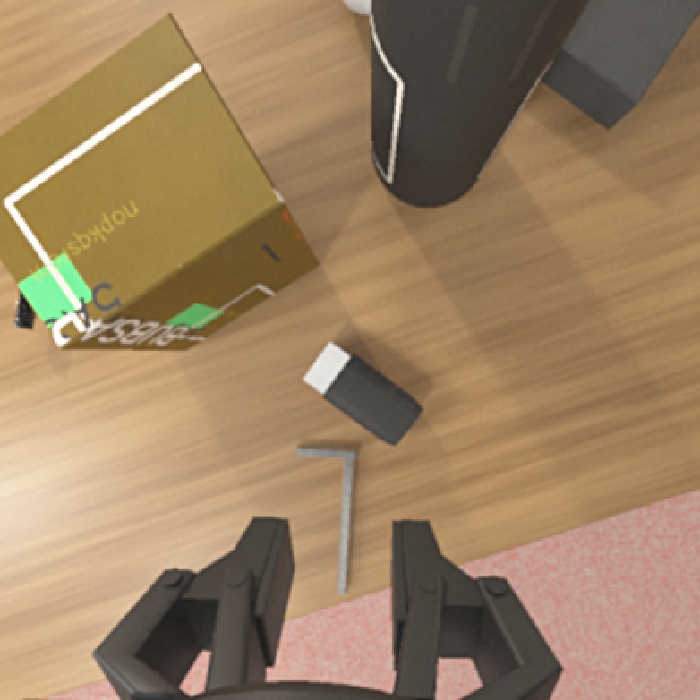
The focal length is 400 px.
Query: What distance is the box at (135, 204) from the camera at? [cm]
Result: 12.0 cm
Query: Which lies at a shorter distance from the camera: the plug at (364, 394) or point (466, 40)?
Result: Point (466, 40)
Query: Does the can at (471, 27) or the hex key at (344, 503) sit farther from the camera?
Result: The hex key
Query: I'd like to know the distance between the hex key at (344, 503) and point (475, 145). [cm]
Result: 15.8 cm
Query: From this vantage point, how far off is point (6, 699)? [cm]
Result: 20.2 cm
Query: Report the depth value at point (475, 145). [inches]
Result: 5.5 in
